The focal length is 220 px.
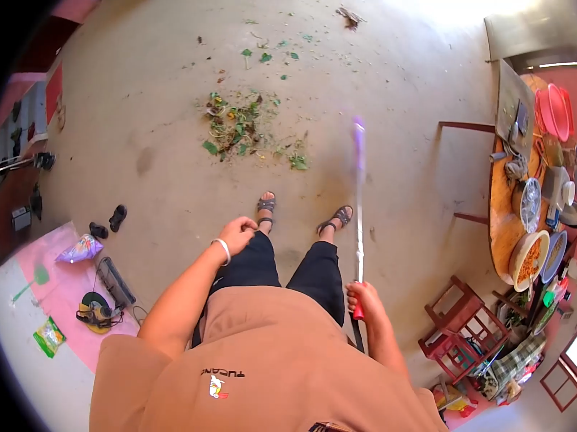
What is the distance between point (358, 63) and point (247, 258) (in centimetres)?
113.9

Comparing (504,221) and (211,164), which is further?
(211,164)

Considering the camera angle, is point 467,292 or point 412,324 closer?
point 467,292

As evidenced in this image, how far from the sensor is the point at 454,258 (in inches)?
50.45

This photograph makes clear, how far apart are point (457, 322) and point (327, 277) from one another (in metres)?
1.339

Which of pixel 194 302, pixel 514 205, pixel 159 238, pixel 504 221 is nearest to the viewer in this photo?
pixel 194 302

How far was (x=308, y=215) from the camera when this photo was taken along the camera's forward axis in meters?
1.232

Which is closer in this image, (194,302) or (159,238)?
(194,302)

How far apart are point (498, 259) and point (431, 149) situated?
0.786 meters

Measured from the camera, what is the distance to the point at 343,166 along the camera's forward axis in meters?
1.154

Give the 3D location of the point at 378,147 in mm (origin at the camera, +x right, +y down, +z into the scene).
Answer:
(490, -385, 1122)

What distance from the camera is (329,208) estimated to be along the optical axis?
1222mm

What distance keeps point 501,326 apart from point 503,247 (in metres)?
0.930

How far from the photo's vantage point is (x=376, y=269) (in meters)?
1.312

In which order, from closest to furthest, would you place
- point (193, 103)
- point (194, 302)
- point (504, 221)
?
point (194, 302) < point (504, 221) < point (193, 103)

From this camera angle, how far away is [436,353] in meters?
1.347

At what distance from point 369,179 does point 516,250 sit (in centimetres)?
87.8

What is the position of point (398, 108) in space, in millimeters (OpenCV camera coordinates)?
(598, -619, 1031)

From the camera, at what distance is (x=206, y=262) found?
15.88 inches

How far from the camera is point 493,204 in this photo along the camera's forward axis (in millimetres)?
546

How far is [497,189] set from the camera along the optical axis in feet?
1.719

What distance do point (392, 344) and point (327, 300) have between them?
0.771 feet

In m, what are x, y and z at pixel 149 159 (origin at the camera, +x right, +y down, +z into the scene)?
(-0.903, -0.358, 1.183)
